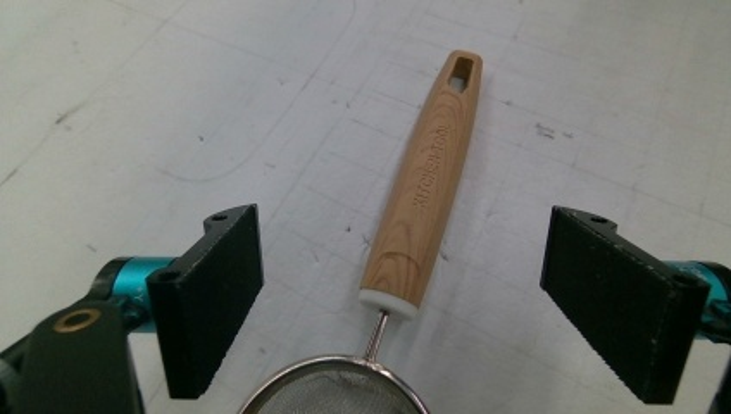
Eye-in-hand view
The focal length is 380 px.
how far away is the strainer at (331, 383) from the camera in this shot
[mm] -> 129mm
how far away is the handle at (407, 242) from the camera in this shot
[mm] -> 127mm
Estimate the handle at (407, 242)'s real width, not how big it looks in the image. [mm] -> 23mm
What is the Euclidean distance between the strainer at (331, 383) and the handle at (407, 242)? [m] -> 0.055m
